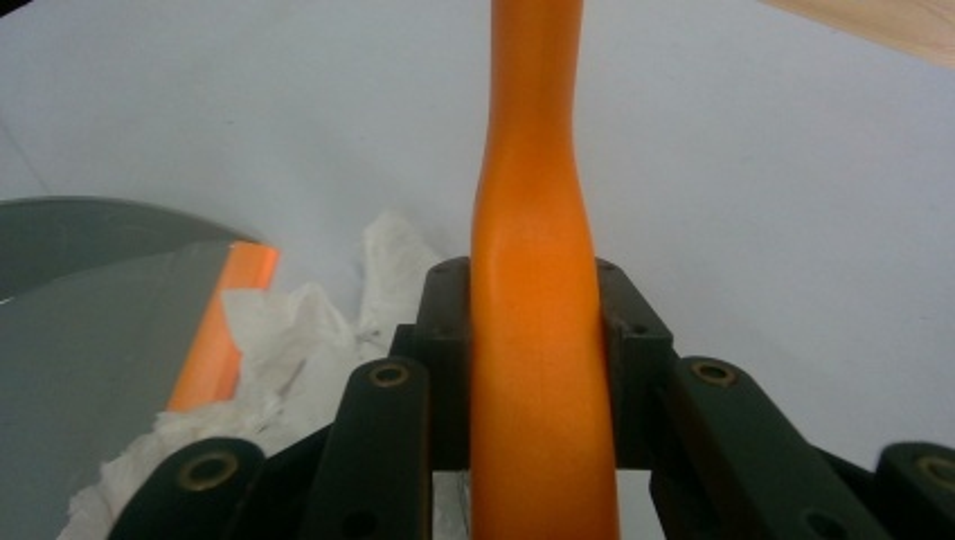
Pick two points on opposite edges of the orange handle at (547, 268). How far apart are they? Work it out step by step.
True span ≈ 2.2 cm
Endpoints: (475, 272), (594, 267)
Apparent span = √((594 − 475)² + (272 − 267)²) = 119 px
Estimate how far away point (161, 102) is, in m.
0.246
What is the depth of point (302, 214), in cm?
20.1
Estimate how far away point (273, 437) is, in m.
0.157
